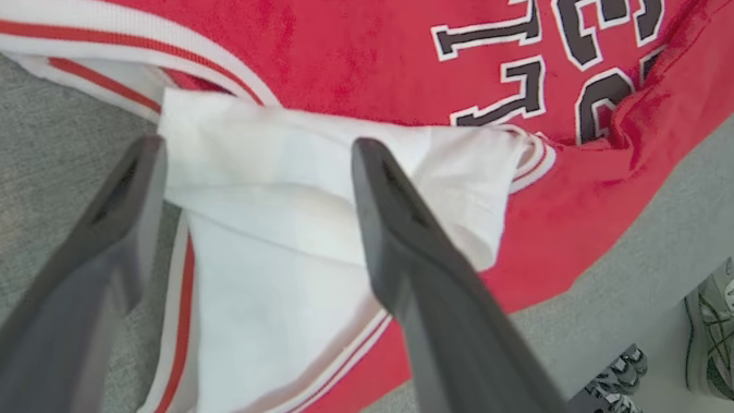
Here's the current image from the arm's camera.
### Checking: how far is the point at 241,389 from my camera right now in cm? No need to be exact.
16

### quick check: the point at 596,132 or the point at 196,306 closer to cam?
point at 196,306

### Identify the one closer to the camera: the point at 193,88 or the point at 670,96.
point at 193,88

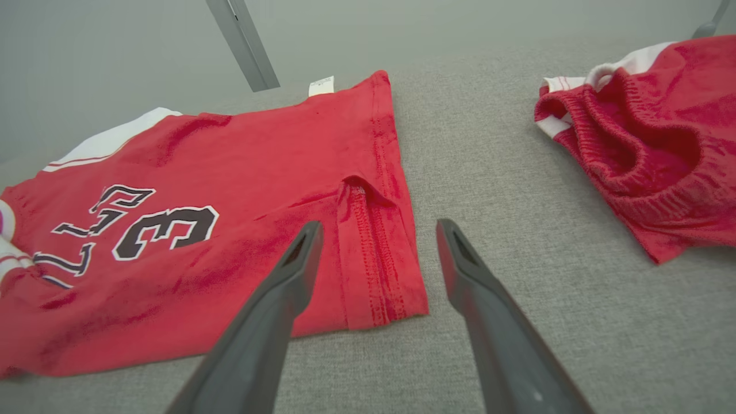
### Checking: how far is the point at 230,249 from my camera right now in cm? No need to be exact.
17

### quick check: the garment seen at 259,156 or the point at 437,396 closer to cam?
point at 437,396

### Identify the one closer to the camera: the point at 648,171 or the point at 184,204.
point at 648,171

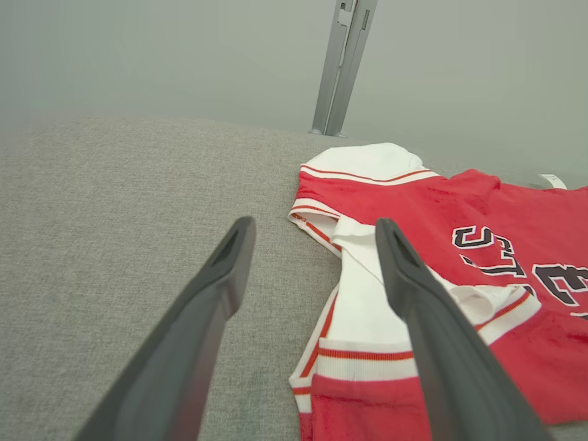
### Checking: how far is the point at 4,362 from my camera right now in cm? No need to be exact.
16

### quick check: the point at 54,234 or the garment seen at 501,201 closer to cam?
point at 54,234

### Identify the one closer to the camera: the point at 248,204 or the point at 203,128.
point at 248,204

